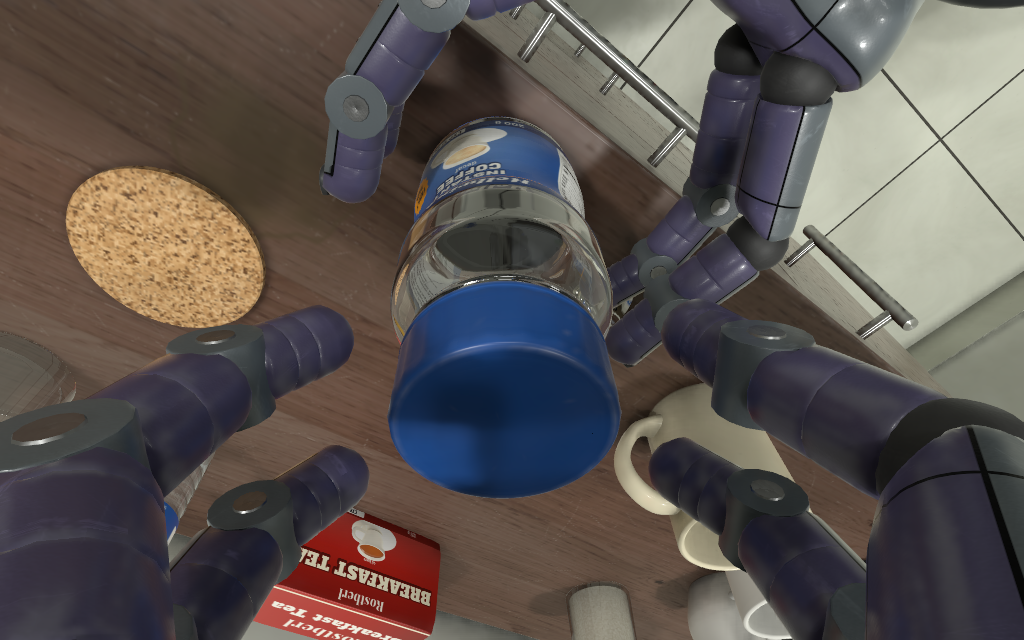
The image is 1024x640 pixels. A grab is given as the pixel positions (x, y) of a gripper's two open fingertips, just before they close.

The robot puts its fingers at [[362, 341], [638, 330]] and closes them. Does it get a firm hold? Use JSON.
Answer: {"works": true}

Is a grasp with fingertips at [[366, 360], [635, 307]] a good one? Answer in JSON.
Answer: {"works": true}

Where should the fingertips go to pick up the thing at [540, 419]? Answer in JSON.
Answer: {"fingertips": [[364, 347], [636, 338]]}

